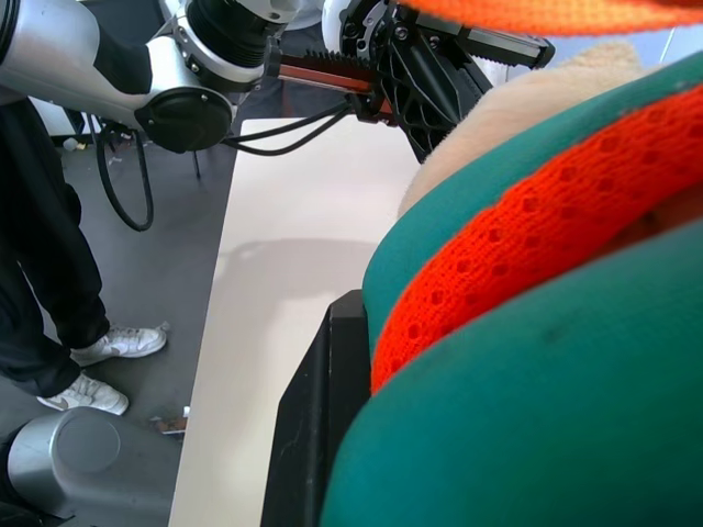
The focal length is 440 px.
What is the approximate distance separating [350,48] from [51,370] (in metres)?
1.143

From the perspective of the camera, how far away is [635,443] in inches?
1.80

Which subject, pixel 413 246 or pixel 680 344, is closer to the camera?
pixel 680 344

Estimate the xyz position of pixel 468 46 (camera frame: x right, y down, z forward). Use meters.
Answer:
(0.047, -0.082, 0.162)

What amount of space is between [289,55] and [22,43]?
0.177 m

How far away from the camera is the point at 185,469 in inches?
10.73

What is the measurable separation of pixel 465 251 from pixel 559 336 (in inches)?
0.63

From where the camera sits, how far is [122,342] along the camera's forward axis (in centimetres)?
123.1

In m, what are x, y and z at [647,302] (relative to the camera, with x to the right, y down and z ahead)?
(0.034, 0.004, 0.048)

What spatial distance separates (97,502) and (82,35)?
1.170ft

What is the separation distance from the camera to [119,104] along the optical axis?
283 millimetres

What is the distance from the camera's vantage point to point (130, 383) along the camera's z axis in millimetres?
1183

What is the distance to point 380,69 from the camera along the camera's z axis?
0.537 feet

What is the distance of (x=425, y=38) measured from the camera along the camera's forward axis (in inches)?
6.00

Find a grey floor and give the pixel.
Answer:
[166,265]

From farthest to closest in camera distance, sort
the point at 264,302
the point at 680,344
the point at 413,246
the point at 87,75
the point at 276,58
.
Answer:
the point at 264,302 → the point at 87,75 → the point at 276,58 → the point at 413,246 → the point at 680,344

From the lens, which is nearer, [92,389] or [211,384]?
[211,384]

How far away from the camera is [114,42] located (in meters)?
0.271
